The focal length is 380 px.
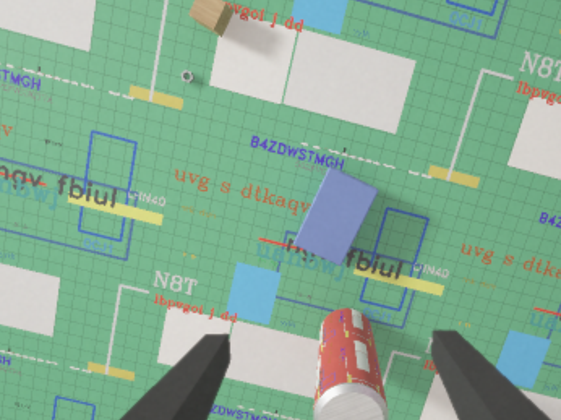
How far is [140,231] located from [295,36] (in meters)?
0.239

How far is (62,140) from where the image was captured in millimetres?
394

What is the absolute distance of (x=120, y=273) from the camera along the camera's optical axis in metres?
0.408

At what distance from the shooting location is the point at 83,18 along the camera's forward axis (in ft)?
1.223

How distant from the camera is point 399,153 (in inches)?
13.69

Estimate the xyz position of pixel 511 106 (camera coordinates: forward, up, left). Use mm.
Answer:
(326, 96, -214)

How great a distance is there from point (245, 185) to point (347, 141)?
0.107m

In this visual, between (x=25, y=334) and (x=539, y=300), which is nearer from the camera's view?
(x=539, y=300)

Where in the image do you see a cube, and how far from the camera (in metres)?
(211, 12), 0.332 metres

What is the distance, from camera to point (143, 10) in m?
0.364

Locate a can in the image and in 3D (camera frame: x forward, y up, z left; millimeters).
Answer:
(349, 383), at (252, -120, -48)

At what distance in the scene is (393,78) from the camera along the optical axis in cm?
33.9

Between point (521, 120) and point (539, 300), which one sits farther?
point (539, 300)

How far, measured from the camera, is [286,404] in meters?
0.406

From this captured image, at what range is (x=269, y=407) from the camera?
1.344ft

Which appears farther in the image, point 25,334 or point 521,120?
point 25,334

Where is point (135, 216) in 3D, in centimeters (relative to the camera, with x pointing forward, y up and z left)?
(39.6, -0.7, 13.9)

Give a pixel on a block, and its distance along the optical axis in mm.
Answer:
(336, 216), 336 mm

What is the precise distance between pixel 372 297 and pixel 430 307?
61mm

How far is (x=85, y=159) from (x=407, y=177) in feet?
1.016
